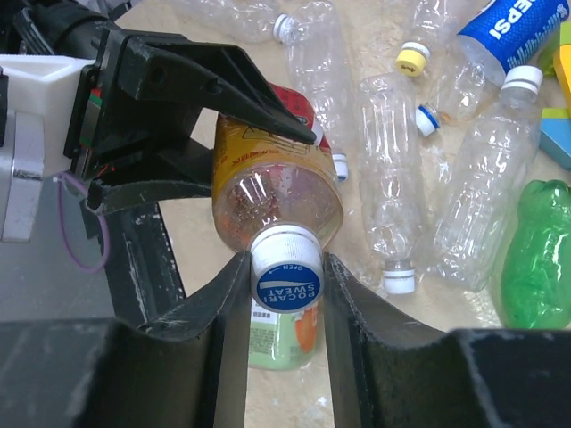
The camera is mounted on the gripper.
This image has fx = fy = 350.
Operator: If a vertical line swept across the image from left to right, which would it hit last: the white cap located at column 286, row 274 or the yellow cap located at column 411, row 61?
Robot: The yellow cap
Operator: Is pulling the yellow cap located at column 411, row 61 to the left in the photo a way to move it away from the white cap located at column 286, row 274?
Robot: No
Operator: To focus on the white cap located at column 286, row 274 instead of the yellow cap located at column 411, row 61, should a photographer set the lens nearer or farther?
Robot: Nearer
